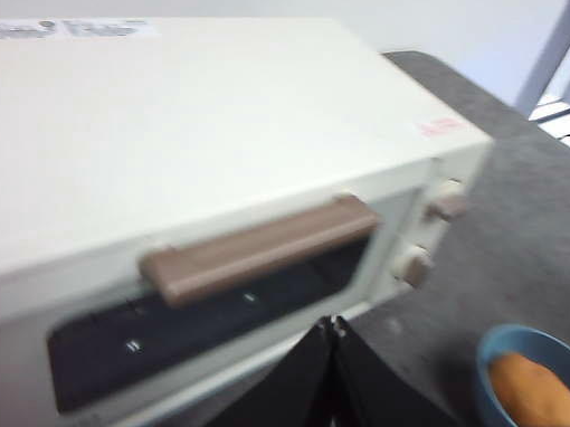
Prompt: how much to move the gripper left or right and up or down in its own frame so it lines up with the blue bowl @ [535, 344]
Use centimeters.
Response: 19.0 centimeters right; 19.5 centimeters down

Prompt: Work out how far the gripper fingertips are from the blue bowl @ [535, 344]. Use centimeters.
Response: 40.7 centimeters

